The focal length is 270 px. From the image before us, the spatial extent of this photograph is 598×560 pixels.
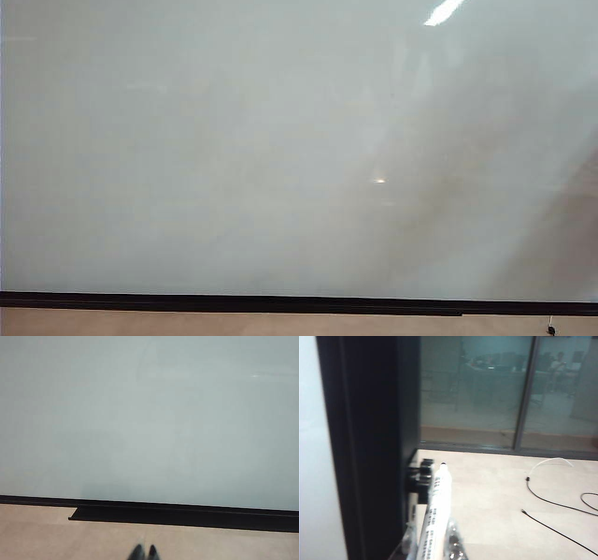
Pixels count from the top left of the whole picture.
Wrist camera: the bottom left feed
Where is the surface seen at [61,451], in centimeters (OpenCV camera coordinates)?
(-19.2, 0.8, 60.9)

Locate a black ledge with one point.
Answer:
[212,515]

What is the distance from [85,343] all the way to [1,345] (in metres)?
0.160

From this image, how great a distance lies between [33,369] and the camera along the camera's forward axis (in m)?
0.534

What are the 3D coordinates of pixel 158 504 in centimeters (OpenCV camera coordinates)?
(2.2, 13.2, 62.8)

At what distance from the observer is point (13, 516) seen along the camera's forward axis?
1.986ft

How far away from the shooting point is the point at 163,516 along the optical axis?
591 millimetres

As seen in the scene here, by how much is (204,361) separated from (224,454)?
197 mm

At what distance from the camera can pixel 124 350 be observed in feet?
1.616

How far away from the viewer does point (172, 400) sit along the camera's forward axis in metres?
0.522

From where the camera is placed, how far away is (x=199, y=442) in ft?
1.817

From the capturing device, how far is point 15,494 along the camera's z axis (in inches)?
26.84

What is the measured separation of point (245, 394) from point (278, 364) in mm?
75

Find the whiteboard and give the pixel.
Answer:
(165,395)

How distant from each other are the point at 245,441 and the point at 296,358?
17.8cm

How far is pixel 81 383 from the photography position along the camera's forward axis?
20.96 inches
